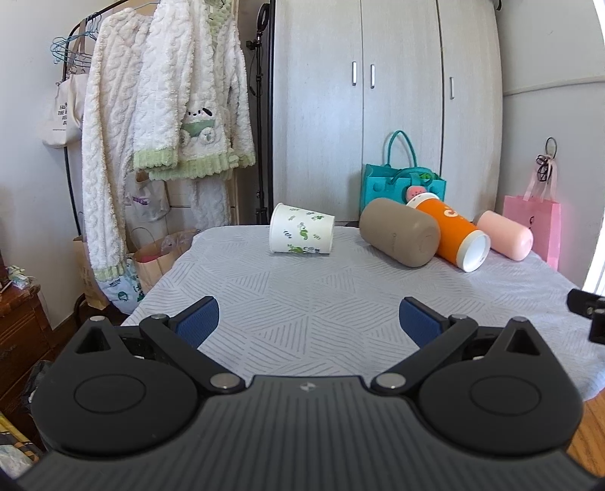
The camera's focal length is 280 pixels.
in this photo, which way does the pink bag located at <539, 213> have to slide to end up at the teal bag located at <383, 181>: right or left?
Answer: left
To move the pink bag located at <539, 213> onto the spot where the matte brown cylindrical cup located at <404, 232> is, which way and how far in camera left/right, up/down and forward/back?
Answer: left 0.725 metres / down 0.068 metres / back 0.428 metres
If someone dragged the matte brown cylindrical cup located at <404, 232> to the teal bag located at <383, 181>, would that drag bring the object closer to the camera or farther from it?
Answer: farther
